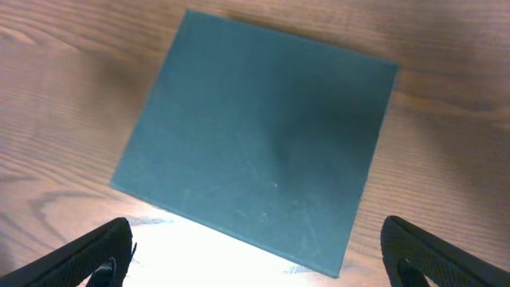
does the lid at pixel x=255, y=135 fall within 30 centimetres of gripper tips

yep

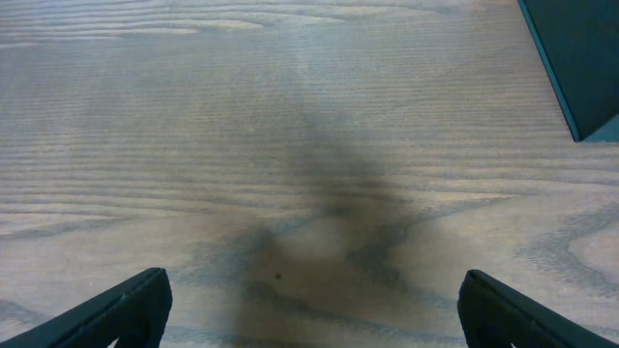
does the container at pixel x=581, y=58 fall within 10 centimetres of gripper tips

nope

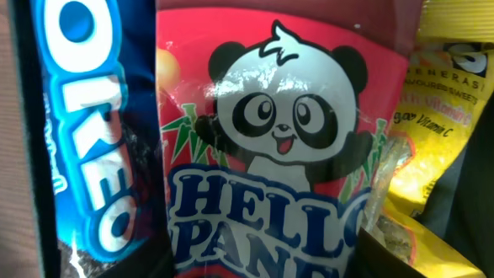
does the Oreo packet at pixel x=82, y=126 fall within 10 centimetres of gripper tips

yep

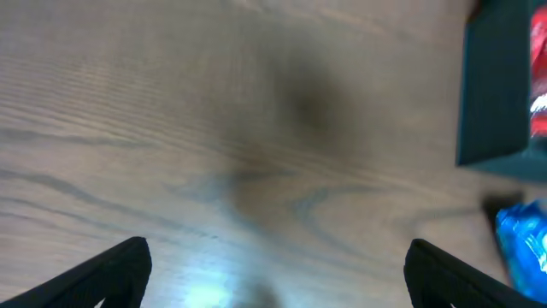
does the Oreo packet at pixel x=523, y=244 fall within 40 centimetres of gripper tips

yep

